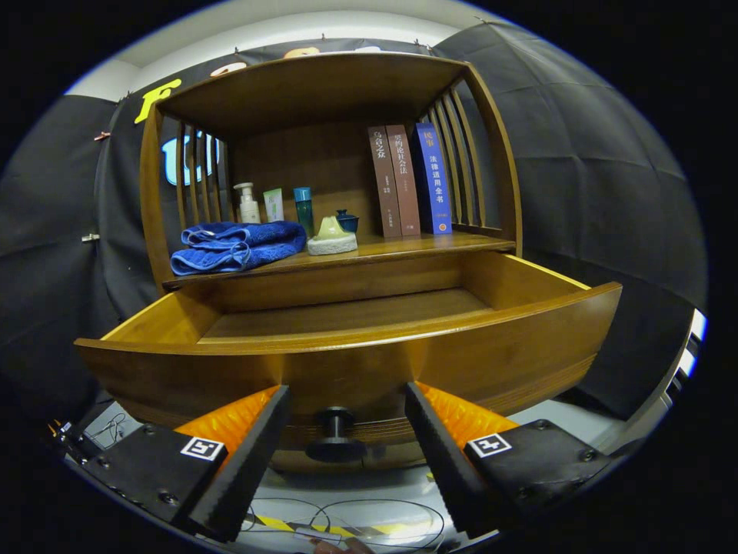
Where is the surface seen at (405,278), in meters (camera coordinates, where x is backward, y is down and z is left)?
(-0.451, 0.004, -0.066)

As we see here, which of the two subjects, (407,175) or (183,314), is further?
(407,175)

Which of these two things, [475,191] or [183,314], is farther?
[475,191]

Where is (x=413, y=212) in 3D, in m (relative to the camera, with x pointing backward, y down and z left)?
(-0.481, -0.146, -0.089)

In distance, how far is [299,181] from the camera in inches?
23.83

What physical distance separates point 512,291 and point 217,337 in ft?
1.49

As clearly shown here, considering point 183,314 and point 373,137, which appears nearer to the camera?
point 183,314

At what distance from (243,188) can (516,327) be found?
605mm

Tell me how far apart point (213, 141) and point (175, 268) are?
45.1 centimetres

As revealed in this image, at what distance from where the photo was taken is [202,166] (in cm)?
44.5

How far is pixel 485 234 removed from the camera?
1.291 feet

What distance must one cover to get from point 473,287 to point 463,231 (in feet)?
0.44

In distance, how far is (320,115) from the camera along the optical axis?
0.51 meters

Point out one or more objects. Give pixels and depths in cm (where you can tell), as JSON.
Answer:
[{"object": "white pump bottle", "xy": [246, 204], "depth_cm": 51.9}, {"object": "folded blue towel", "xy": [237, 245], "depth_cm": 31.6}, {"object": "teal bottle", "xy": [304, 208], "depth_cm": 54.8}, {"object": "dark little pot", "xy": [346, 221]}, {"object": "countertop", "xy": [433, 245], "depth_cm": 35.2}]

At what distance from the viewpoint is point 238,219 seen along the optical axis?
580mm

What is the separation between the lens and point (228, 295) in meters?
0.43

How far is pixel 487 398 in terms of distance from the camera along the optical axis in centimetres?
14.9

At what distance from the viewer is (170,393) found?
12.5 centimetres
